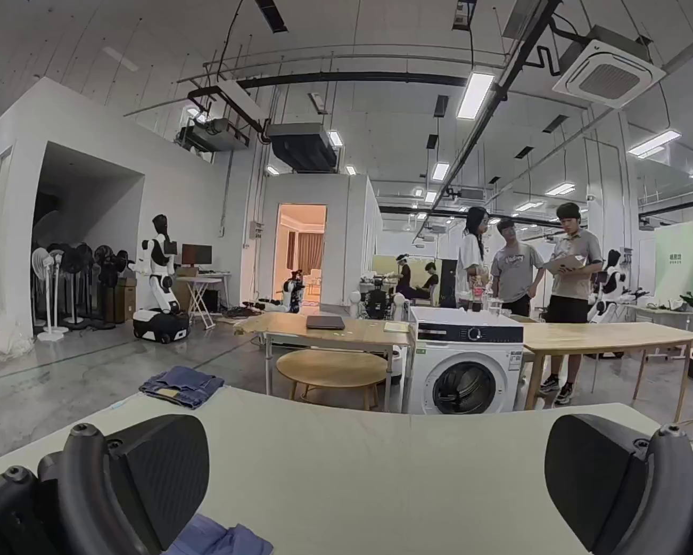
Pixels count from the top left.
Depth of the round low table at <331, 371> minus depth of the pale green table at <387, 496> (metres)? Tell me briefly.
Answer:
Looks like 1.28 metres.
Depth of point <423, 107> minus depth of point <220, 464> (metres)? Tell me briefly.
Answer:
Looks like 6.08 metres.
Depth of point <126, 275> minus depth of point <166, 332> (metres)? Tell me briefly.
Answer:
Looks like 0.87 metres.
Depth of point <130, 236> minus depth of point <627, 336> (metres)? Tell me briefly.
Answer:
Looks like 2.74 metres.
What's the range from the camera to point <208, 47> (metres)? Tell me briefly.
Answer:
Point <208, 47> sits about 4.51 metres away.
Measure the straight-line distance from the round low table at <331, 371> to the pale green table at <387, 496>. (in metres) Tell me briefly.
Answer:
Around 1.29 metres, point to point.
